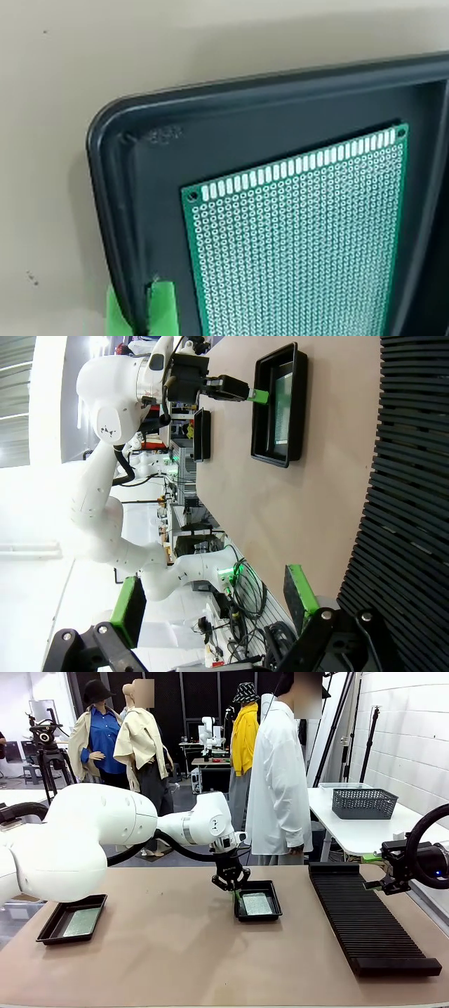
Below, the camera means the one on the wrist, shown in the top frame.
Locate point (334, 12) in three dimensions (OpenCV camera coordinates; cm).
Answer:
(3.1, -4.2, 14.3)

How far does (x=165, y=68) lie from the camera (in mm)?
131

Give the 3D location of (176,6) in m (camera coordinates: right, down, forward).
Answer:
(-0.011, -0.038, 0.125)

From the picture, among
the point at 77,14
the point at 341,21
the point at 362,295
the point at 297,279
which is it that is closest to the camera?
the point at 77,14

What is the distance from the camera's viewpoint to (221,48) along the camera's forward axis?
13.5 cm

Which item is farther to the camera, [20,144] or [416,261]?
[416,261]

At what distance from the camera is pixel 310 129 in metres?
0.153

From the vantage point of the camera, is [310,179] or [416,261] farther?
[416,261]

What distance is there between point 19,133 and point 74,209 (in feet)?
0.086

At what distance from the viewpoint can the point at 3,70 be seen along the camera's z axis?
115 millimetres

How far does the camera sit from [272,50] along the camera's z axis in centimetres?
14.1

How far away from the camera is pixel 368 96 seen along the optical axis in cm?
15.8

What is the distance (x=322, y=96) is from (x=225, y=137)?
0.030 meters

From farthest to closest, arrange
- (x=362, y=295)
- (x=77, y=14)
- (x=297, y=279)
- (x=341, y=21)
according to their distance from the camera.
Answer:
(x=362, y=295) → (x=297, y=279) → (x=341, y=21) → (x=77, y=14)

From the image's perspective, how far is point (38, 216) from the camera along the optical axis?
0.445 feet

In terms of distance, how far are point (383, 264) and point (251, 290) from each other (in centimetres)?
5.7

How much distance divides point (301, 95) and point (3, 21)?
0.226 ft

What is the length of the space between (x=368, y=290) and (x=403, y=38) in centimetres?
9.6

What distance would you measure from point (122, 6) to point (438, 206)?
0.135m

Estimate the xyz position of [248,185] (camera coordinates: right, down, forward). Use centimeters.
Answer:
(0.7, 0.5, 15.2)

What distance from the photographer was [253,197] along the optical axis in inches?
6.10

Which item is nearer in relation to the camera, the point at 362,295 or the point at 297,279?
the point at 297,279

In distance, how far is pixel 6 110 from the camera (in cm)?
12.0
